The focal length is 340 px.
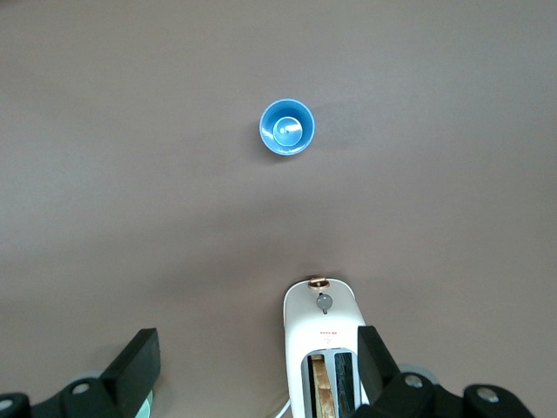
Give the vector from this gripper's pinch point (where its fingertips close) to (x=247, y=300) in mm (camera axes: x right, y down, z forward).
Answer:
(-55, 120, 505)

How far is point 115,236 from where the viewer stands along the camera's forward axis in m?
0.66

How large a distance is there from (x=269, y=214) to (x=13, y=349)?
2.057ft

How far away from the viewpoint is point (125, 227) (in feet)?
2.14

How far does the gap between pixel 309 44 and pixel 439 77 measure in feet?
0.76

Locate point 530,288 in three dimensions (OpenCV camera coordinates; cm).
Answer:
(47.8, 15.0, 63.8)

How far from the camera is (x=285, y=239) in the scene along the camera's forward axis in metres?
0.64

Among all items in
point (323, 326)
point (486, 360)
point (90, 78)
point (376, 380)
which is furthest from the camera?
point (486, 360)

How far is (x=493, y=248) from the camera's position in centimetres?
62.7

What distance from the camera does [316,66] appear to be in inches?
23.00

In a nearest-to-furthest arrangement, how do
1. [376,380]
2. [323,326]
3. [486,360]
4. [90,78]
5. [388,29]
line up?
[376,380] < [323,326] < [388,29] < [90,78] < [486,360]

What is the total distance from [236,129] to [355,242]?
1.000 ft

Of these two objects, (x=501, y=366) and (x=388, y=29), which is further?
(x=501, y=366)

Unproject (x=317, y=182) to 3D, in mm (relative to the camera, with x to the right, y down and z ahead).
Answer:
(67, -51, 620)

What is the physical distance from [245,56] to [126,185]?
0.33m

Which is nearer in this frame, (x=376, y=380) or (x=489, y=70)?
(x=376, y=380)

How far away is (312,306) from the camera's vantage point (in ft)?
1.84

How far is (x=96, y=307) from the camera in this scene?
0.69 m

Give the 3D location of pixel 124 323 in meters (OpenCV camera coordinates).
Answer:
(-0.322, 0.234, 0.691)

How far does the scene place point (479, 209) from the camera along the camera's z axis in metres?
0.61

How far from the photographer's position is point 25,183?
647 mm

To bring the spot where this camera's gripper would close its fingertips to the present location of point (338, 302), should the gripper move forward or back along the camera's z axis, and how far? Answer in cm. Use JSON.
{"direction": "forward", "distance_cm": 39.9}

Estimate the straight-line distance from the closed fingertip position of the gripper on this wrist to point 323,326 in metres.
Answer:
0.39

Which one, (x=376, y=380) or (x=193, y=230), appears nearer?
(x=376, y=380)

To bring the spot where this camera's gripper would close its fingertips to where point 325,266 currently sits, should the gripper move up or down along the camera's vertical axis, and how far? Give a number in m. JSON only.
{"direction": "down", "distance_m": 0.049}

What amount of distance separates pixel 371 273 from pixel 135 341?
560 mm

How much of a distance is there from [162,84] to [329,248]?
0.43m
